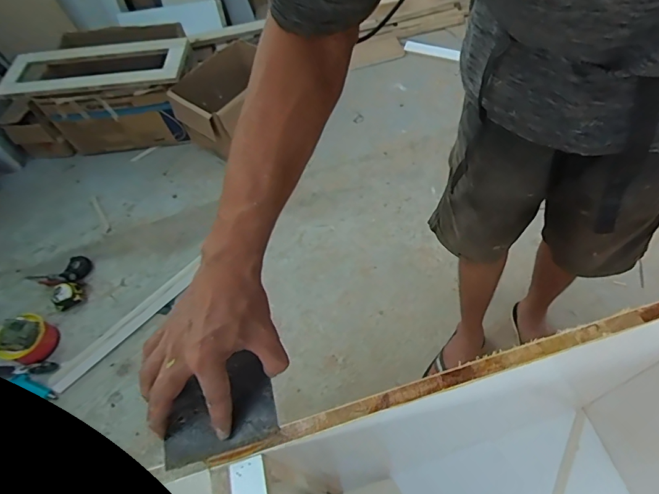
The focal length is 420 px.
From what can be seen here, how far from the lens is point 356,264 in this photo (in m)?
1.320

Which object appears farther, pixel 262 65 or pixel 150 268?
pixel 150 268

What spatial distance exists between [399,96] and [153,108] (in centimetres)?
94.0

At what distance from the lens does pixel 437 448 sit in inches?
39.40

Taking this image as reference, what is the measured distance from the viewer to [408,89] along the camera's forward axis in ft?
5.693

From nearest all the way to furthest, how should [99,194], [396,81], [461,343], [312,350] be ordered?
[461,343], [312,350], [99,194], [396,81]

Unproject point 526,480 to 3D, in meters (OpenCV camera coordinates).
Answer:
(0.457, 0.541, 0.928)

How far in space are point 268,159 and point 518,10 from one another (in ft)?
0.736

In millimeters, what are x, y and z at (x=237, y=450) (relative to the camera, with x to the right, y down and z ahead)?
(-84, 189, 397)

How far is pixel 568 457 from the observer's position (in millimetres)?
933

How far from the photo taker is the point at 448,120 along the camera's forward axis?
1620 millimetres

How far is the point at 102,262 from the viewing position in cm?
142.1

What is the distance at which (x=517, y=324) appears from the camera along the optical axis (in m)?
1.078

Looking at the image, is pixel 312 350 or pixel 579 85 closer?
pixel 579 85

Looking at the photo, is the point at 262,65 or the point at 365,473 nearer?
the point at 262,65

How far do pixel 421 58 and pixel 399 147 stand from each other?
543 mm

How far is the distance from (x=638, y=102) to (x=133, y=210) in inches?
59.75

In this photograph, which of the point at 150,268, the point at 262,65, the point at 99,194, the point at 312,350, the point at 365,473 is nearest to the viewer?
the point at 262,65

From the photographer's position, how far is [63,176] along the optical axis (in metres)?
1.648

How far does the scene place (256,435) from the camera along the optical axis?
0.404 meters

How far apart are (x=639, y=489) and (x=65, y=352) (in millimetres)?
1491

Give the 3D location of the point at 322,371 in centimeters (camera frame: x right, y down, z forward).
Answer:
(-1.7, 33.9, 114.2)

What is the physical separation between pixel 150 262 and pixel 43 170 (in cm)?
66.1
